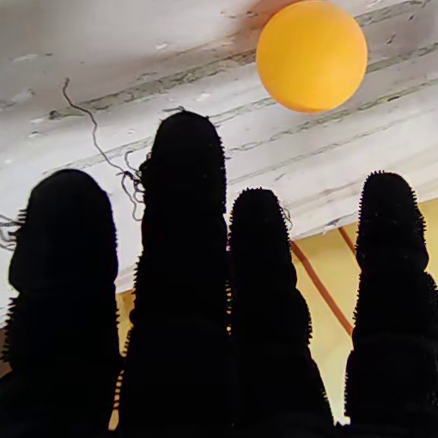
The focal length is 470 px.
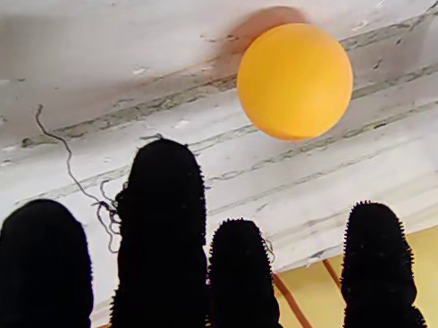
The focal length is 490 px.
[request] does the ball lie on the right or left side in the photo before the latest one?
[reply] right
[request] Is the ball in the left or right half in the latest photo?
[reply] right
